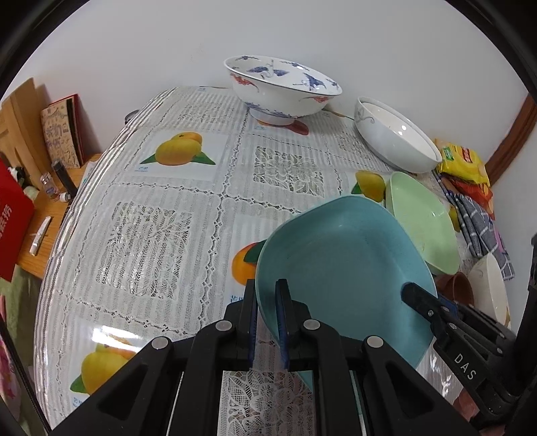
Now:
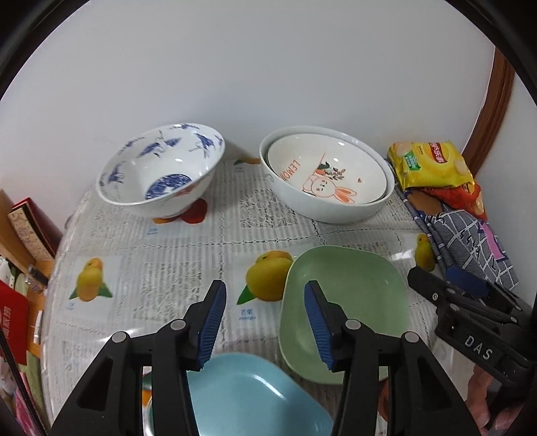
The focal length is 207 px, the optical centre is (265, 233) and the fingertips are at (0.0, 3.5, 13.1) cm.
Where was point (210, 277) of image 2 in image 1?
[327, 170]
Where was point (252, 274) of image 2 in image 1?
[360, 177]
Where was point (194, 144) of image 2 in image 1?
[300, 80]
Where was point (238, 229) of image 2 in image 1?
[338, 149]
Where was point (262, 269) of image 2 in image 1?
[366, 176]
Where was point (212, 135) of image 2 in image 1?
[323, 78]
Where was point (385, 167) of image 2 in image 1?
[435, 149]
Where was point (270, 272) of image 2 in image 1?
[371, 180]
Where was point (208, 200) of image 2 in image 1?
[308, 124]
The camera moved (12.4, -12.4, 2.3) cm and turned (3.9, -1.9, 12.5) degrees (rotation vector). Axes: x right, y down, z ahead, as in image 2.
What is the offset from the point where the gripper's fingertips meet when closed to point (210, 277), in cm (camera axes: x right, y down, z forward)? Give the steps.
Same point in image 1: (327, 170)
Lens distortion: small
With the camera's turn undone = (327, 170) rotated by (-3.9, 1.9, -12.5) degrees = (320, 172)
Parallax in x = 320 - 210 = 110 px
Pixels from centre = 320 - 265 = 55 px
Depth = (focal length × move right - pixels from centre × move ahead) / parallax = (207 × 12.4 - 55 × 2.3) / 110 = (2566.8 - 126.5) / 110 = 2440.3 / 110 = 22.2 cm
Right of the camera ≈ -6.1 cm
Down from the camera ≈ 4.9 cm
Offset = (right, down, depth) - fingertips = (-6.1, 4.9, 22.2) - (0.0, 3.5, 13.1) = (-6.1, 1.4, 9.1) cm
Between the fingers? no
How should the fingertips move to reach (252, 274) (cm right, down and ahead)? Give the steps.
Same point in image 1: (360, 177)
Lens distortion: too large to triangulate
Estimated depth ≈ 21.6 cm
Right of the camera = (x - centre x) × depth / focal length = (252 - 265) × 21.6 / 207 = -1.4 cm
Down from the camera = (y - centre y) × depth / focal length = (274 - 233) × 21.6 / 207 = 4.3 cm
Offset = (right, down, depth) - fingertips = (-1.4, 4.3, 21.6) - (0.0, 3.5, 13.1) = (-1.4, 0.8, 8.5) cm
Between the fingers? no
